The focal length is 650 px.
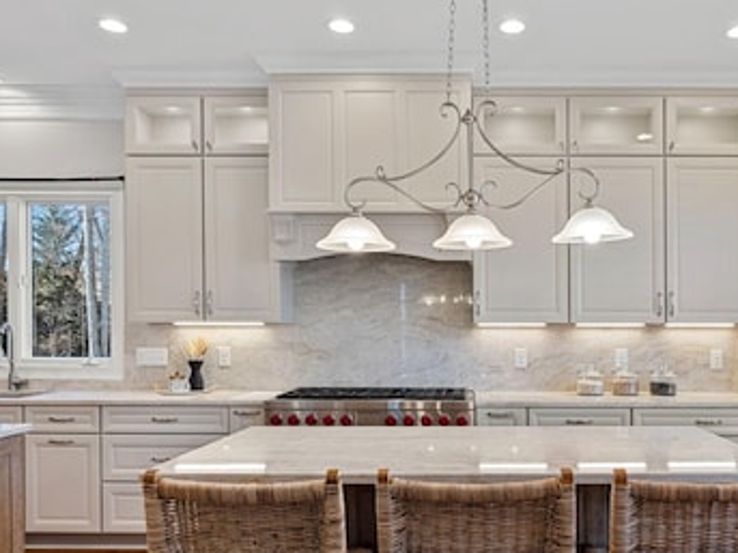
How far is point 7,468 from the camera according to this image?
2.87m

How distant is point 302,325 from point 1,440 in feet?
6.38

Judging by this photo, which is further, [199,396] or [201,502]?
[199,396]

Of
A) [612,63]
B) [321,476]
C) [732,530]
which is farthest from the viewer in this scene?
[612,63]

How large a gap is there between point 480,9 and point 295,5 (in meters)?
0.89

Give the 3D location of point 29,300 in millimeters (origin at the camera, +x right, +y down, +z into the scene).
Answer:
(-2235, 191, 4908)

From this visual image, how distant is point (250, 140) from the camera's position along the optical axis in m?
4.50

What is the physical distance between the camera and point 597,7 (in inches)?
123

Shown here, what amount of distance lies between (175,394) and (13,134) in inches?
83.1

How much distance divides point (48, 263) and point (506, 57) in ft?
11.0

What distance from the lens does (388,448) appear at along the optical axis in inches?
87.6

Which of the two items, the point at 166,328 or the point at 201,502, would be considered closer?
the point at 201,502

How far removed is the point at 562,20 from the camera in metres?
3.29

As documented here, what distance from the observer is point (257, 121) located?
4.55 m

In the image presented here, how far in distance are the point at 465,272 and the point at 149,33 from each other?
2.20 metres

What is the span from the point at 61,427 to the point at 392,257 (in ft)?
7.21

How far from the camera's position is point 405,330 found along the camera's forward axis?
14.2 ft

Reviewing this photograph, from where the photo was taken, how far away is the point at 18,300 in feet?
16.1

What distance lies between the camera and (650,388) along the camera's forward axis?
3.74 m

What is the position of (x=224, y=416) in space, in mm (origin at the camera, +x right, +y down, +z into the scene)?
(-811, 830, 3953)

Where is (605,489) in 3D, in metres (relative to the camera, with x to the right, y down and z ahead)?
(0.74, 0.67, 1.89)

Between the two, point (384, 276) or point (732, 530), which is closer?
point (732, 530)

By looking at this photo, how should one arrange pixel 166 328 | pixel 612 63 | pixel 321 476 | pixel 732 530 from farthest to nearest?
pixel 166 328 → pixel 612 63 → pixel 321 476 → pixel 732 530
